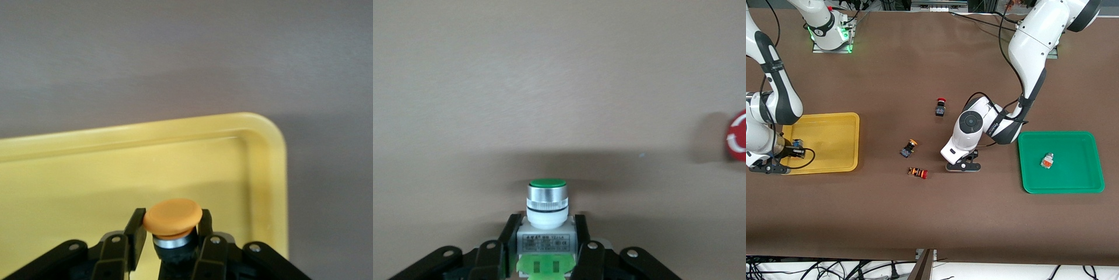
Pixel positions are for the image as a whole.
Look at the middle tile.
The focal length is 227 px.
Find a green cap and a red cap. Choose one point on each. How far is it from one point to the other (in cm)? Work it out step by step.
Green cap: at (547, 183), depth ≈ 14.7 cm
Red cap: at (737, 136), depth ≈ 16.0 cm
Offset across the image ≈ 13.8 cm
Depth offset = 16.0 - 14.7 = 1.3 cm
Distance = sqrt(offset across the image^2 + depth offset^2) = sqrt(13.8^2 + 1.3^2) = 13.9 cm
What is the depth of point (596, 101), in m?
0.163
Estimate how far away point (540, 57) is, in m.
0.160
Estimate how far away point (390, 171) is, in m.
0.162
